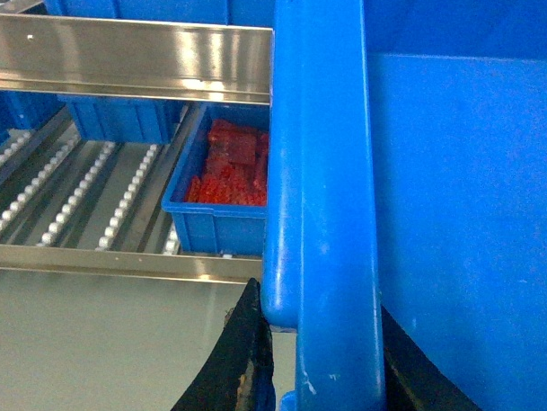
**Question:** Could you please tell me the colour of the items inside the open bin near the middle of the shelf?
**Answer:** The items inside that bin are red.

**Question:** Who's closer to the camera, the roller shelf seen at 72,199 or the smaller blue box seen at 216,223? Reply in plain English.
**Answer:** Looks like the smaller blue box.

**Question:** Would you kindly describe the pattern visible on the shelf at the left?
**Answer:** It has slanting rows of small, pale rollers with plain metal strips between them.

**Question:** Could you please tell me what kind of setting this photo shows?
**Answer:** It shows metal shelving that holds open bins, like a storage rack.

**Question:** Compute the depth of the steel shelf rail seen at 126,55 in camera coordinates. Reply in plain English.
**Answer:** The depth is 19.1 in.

